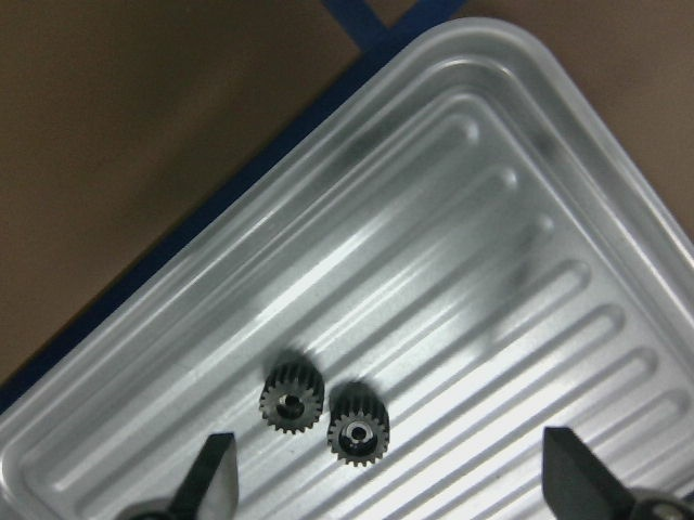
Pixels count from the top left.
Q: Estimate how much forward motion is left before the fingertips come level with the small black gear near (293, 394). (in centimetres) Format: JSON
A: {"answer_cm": 1.0}
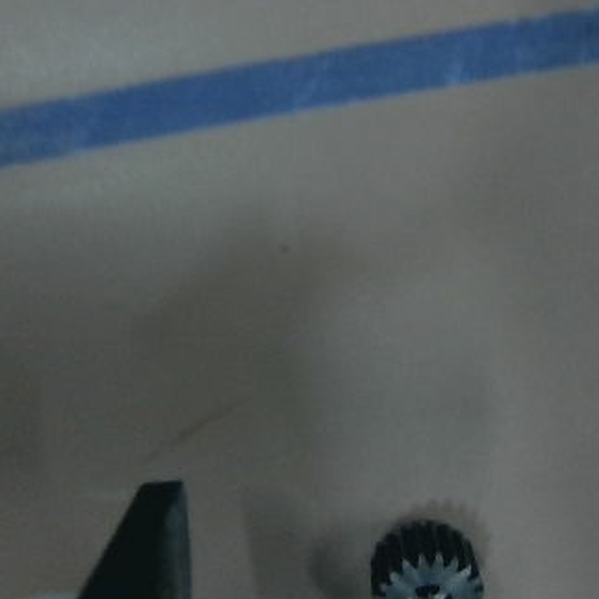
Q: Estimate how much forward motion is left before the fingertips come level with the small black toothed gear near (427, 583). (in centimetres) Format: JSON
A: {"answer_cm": 1.0}
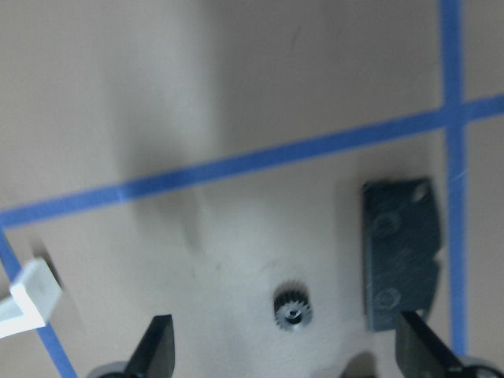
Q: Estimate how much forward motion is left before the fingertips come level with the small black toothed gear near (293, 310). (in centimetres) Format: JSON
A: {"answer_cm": 4.6}
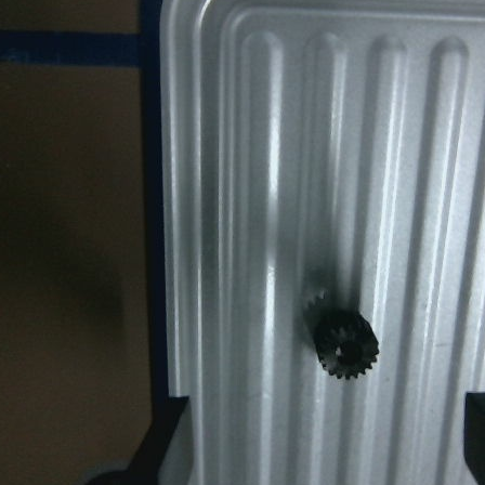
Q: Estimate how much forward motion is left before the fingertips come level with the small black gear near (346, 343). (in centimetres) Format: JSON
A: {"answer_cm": 1.7}
